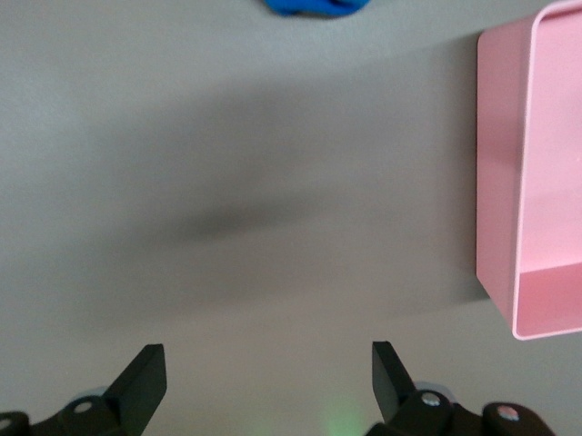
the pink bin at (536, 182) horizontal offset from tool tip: right 300 millimeters
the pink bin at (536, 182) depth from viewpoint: 410 millimeters
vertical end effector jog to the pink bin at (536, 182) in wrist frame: up 75 millimeters
